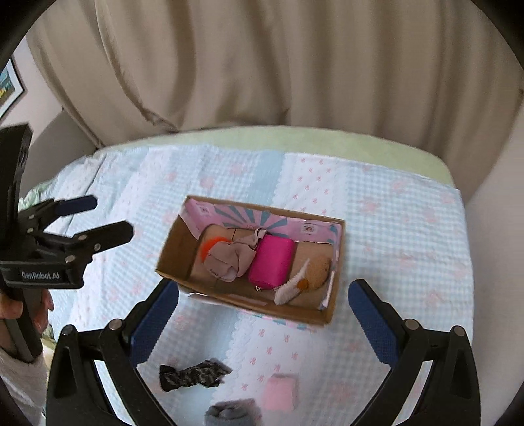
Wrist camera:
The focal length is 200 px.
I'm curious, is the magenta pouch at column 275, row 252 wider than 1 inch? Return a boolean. true
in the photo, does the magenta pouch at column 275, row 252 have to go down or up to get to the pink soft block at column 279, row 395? down
